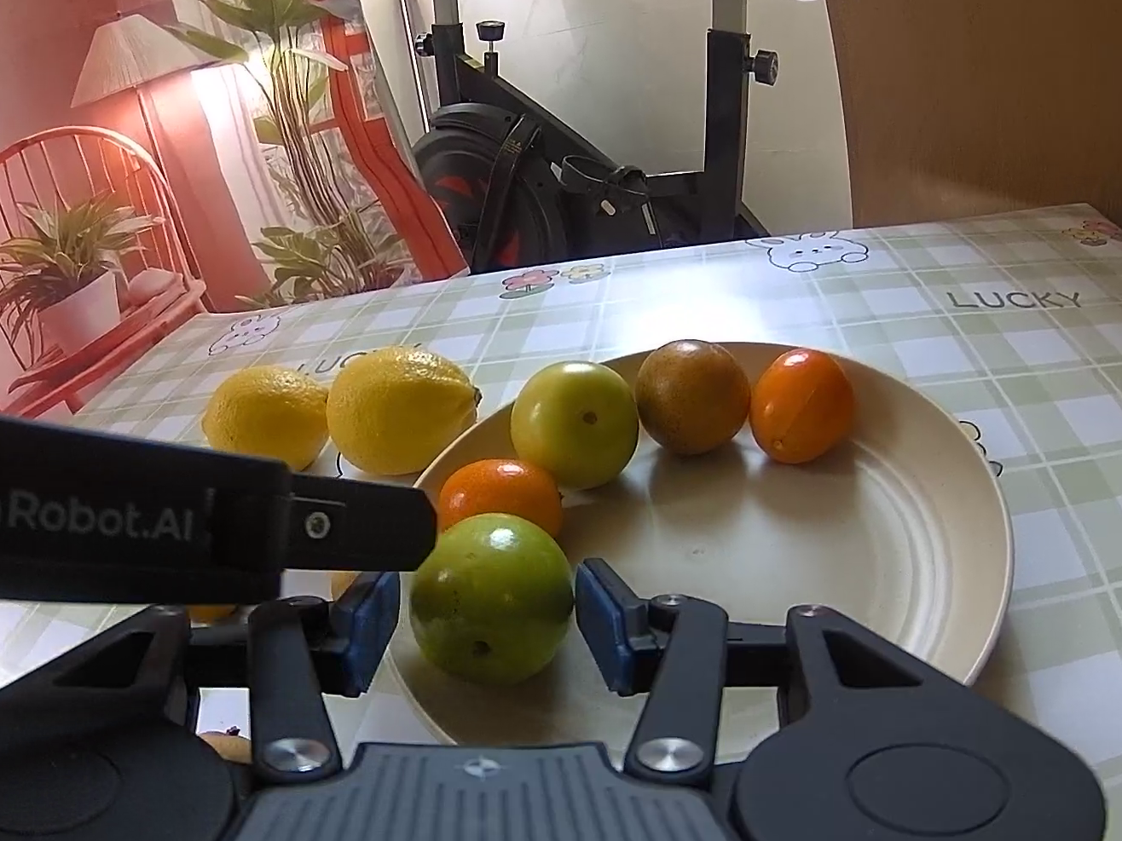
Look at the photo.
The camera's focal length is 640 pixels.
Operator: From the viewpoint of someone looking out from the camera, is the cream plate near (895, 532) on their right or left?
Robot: Right.
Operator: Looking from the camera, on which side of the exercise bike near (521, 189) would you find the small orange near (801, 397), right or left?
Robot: Right.
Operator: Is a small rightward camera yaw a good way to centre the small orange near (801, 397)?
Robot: Yes.
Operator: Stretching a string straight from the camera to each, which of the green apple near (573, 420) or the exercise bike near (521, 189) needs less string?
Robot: The green apple.
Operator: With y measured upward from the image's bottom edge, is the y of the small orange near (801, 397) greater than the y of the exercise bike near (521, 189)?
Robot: No.
